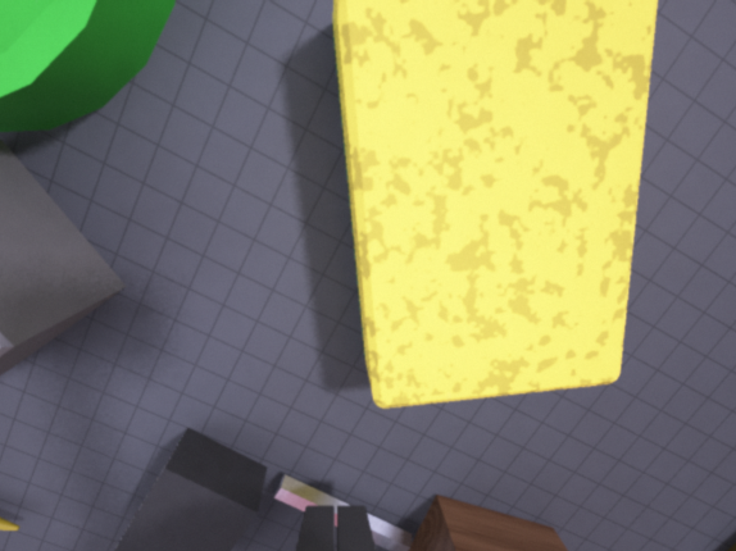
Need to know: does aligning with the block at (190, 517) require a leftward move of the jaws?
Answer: yes
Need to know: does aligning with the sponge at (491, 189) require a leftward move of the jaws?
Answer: no
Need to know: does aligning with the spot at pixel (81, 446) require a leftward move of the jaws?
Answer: yes
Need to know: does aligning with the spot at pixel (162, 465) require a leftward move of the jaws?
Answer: yes
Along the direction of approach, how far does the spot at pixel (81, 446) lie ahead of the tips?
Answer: approximately 2.1 centimetres
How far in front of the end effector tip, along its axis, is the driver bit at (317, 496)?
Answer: approximately 1.6 centimetres
